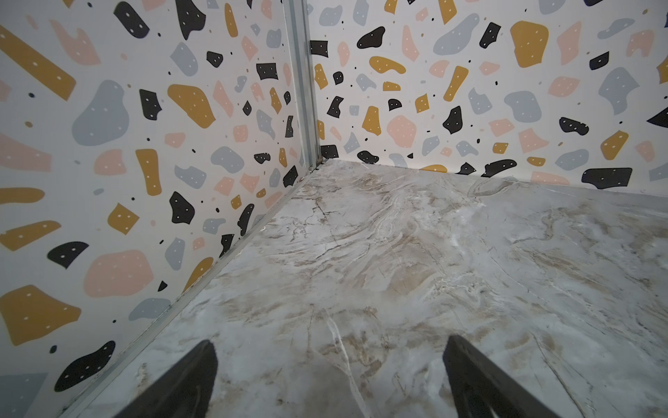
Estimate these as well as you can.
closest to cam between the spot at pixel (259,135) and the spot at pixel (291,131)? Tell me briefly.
the spot at pixel (259,135)

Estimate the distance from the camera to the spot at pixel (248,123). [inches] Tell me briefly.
Around 15.4 inches.

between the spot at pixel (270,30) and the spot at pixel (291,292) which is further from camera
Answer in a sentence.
The spot at pixel (270,30) is deeper.

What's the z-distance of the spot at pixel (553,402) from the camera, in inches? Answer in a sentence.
It's 6.6 inches away.

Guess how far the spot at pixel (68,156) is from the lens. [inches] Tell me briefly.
Roughly 8.3 inches from the viewpoint.

